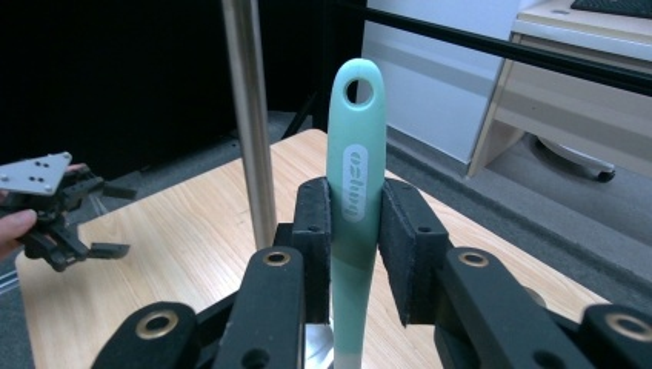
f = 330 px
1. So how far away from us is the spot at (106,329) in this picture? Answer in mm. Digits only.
410
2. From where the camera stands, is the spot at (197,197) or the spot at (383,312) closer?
spot at (383,312)
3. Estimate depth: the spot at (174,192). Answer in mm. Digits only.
615
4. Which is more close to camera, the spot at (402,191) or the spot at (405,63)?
spot at (402,191)
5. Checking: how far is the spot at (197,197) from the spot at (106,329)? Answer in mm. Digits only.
254
